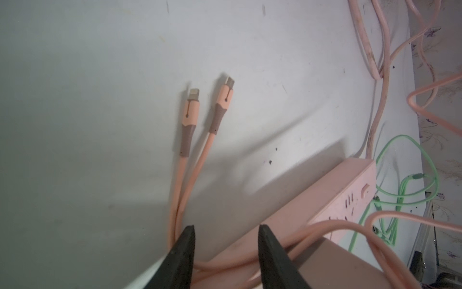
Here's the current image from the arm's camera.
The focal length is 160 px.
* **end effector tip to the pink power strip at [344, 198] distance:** 0.116 m.
